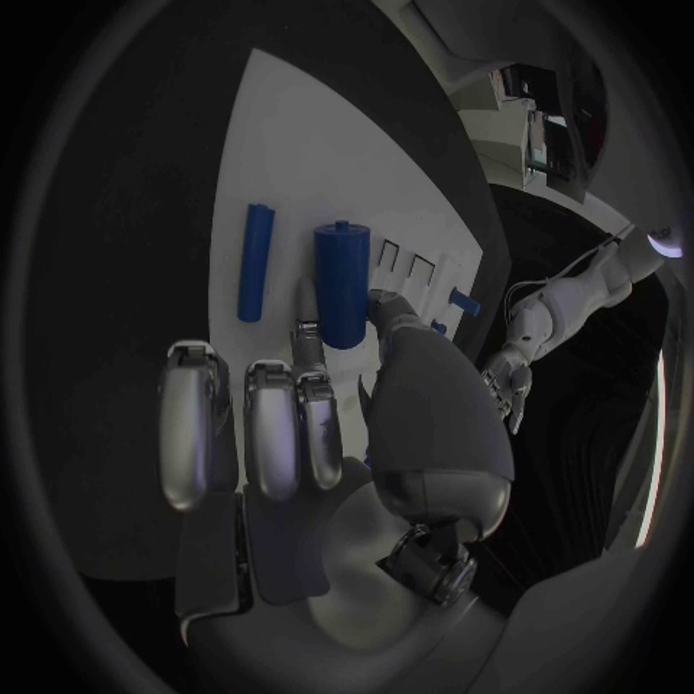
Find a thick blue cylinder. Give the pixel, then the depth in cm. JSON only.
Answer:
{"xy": [343, 279], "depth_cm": 10.9}

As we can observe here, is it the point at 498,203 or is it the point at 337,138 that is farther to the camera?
the point at 498,203

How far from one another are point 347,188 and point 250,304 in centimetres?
9.3

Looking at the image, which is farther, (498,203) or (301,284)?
(498,203)

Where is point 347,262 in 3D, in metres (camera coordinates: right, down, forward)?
(0.003, -0.038, 0.105)

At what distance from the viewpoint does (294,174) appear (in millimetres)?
99

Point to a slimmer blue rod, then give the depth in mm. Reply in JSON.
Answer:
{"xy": [256, 260], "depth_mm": 92}

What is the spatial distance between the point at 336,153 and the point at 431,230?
0.13 m

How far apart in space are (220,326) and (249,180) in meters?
0.07

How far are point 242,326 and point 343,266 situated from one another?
0.238 feet

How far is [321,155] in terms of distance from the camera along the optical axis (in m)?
0.10

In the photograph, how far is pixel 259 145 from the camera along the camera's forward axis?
0.265 feet

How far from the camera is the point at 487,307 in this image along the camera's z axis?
440 mm

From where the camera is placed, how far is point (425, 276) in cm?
18.1

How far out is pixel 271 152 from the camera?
0.09 m

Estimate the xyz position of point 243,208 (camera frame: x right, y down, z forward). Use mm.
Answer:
(-56, -63, 92)

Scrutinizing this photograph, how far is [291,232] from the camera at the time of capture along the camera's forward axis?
11.4 centimetres

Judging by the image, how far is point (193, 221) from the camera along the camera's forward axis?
0.08m

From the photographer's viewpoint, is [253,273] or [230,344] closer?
[253,273]
